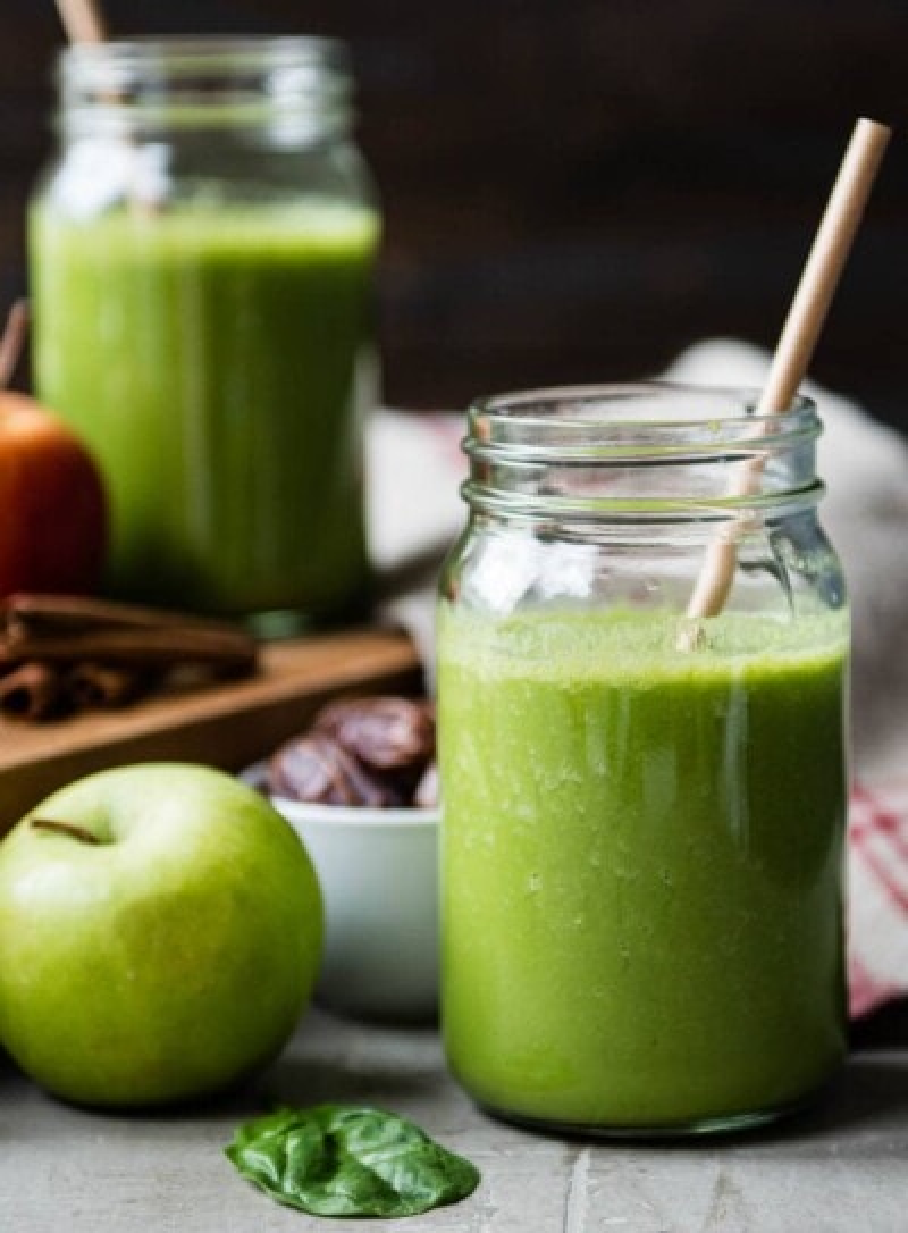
**Question:** Looking at this photo, what's the depth of the point at 91,732 in millimetres? Tell me briefly.
**Answer:** It's 1020mm away.

**Question:** Give the depth of the wooden straw at pixel 797,337 relative to the camera. (Unit: millimetres) Tell me briefly.
**Answer:** Looks like 877mm.

**Question:** depth of the white ceramic bowl
(Unit: millimetres) Tell me briefly.
**Answer:** The depth is 979mm.

**Question:** From this vantage point, how far off is the glass mason jar at pixel 643,766 in millimetres? Tell me briefly.
**Answer:** About 874mm.

**Question:** In the actual world, the smoothie in jar at pixel 216,316 is how far from the white ceramic bowl at pixel 373,904 in millimetres? Tell me briefly.
**Answer:** My estimate is 211mm.

**Question:** When you look at this picture and think about how far things are from the camera, which would you say is nearer, the point at 357,391 or the pile of dates? Tell me briefly.
**Answer:** The pile of dates is closer to the camera.

**Question:** From the camera, how far is the smoothie in jar at pixel 216,316 in millimetres? Tell me briefly.
**Answer:** About 1116mm.

**Question:** How far away does the point at 516,866 sit from the point where this was shot in millimetres? Tell me briefly.
**Answer:** I'd say 891mm.

